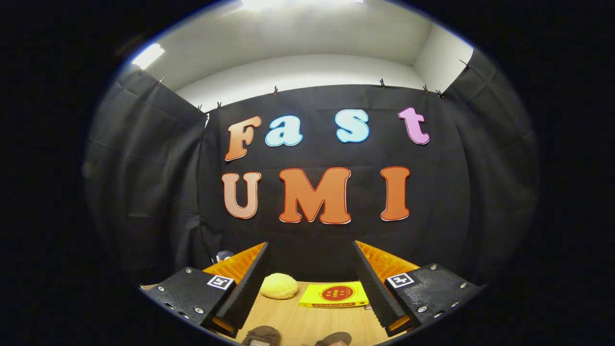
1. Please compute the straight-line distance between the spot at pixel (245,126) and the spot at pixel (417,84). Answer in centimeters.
176.5
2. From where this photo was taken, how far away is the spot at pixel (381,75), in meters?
1.172
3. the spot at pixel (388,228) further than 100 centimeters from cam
No.
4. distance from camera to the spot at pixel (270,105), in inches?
43.6
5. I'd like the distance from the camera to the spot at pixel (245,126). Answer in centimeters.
111.2
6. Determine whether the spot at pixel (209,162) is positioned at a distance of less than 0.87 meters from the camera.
No.
